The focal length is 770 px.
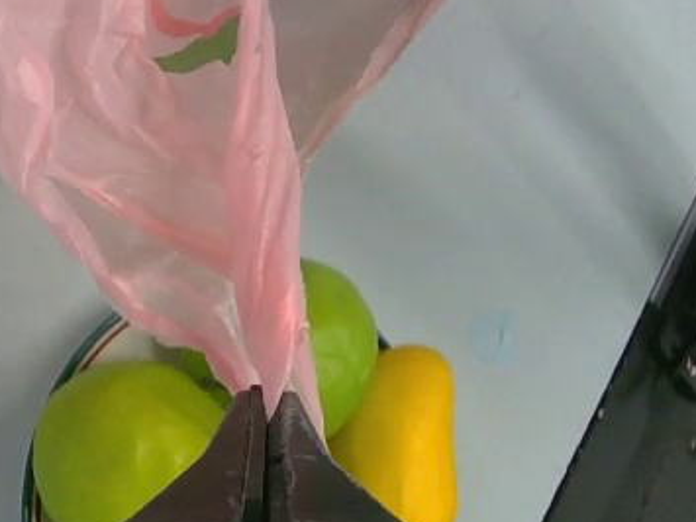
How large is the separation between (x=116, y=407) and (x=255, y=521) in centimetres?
17.5

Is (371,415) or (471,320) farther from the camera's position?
(471,320)

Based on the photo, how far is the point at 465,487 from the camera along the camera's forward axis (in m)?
0.413

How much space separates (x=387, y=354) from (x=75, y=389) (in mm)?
149

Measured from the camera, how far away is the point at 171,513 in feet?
0.280

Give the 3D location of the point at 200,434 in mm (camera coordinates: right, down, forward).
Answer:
(-50, 59, 255)

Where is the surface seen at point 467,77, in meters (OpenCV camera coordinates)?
(0.072, -0.112, 0.491)

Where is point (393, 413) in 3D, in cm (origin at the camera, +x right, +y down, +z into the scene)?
(1.9, 6.6, 33.2)

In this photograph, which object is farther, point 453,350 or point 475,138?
point 475,138

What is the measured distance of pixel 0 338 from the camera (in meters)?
0.297

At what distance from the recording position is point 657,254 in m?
0.558

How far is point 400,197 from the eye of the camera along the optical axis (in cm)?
43.6

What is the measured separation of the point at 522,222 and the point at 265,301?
354 millimetres

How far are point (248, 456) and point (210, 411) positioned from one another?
0.544 feet

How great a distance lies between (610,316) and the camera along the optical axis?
1.684 feet

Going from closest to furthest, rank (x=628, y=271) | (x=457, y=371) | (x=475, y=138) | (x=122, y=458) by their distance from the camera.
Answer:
(x=122, y=458) < (x=457, y=371) < (x=475, y=138) < (x=628, y=271)

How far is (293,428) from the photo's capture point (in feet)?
0.394

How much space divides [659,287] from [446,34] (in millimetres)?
229

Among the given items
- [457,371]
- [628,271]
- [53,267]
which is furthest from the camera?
[628,271]

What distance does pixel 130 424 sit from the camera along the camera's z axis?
24.7 cm

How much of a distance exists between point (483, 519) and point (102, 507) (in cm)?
23.8

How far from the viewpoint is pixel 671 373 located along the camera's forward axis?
1.726ft

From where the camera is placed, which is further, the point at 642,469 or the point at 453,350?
the point at 642,469
